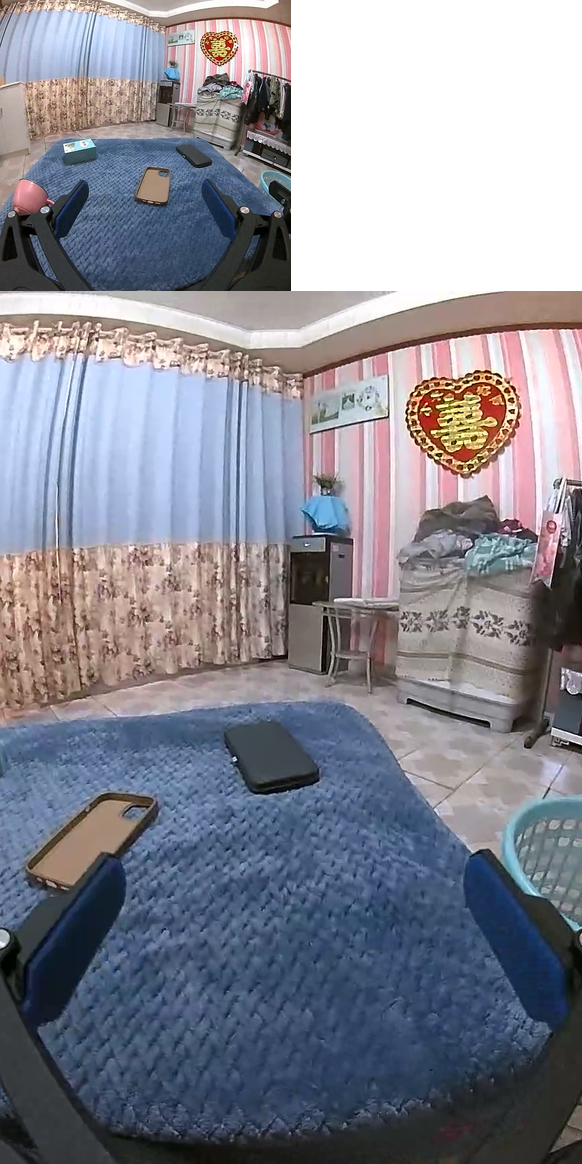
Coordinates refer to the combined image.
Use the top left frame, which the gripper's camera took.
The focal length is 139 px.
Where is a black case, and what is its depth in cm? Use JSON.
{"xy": [193, 155], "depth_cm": 49.1}
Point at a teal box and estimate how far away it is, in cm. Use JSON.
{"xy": [79, 151], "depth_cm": 40.9}
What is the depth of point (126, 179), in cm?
36.9
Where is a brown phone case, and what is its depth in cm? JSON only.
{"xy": [154, 189], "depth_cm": 33.0}
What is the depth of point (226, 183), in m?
0.354
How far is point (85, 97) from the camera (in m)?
2.216
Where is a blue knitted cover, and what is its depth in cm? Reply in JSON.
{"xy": [144, 235], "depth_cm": 20.9}
